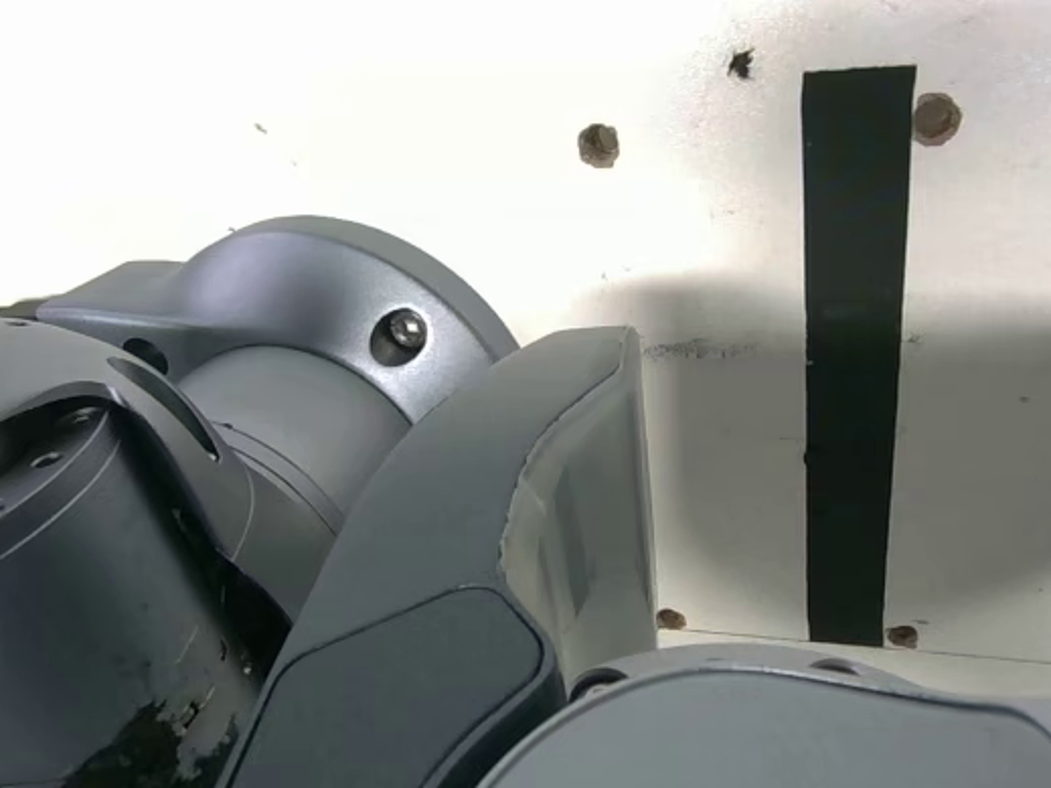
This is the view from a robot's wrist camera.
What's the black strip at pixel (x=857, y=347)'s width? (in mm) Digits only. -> 20
